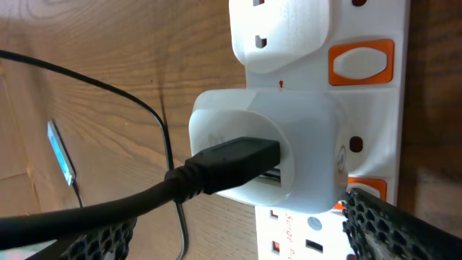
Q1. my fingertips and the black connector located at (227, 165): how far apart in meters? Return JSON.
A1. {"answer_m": 0.043}

